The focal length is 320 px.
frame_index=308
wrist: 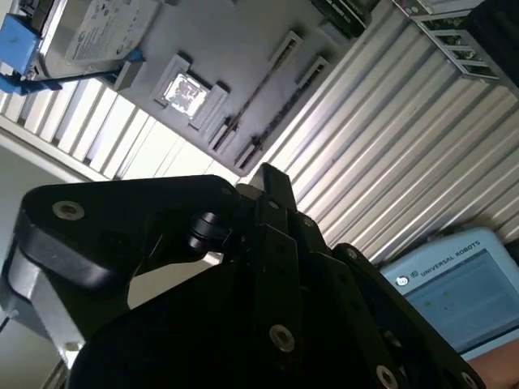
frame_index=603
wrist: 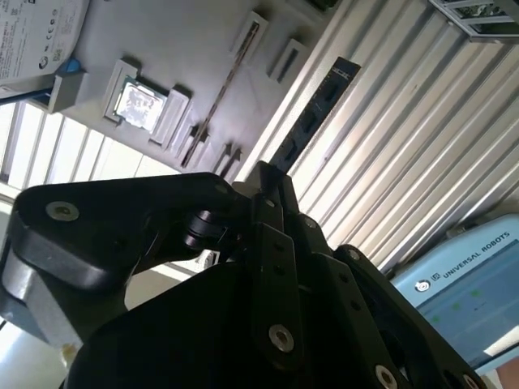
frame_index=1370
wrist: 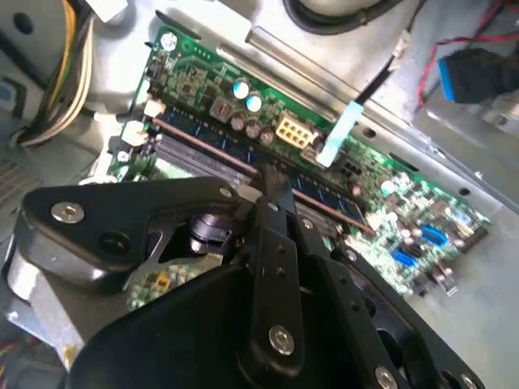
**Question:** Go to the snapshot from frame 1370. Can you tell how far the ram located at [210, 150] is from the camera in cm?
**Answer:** I'd estimate 16 cm.

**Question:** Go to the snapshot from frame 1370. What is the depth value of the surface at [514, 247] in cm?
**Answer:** Around 20 cm.

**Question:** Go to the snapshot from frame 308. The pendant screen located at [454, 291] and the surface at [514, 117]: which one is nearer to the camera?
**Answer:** The surface at [514, 117] sits closer.

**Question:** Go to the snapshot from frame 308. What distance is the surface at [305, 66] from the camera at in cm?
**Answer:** The surface at [305, 66] sits about 33 cm away.

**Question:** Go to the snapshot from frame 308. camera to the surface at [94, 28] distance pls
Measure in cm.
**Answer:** I'd estimate 22 cm.

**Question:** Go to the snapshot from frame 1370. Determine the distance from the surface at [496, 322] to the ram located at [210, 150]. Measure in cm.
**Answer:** Estimated: 20 cm.

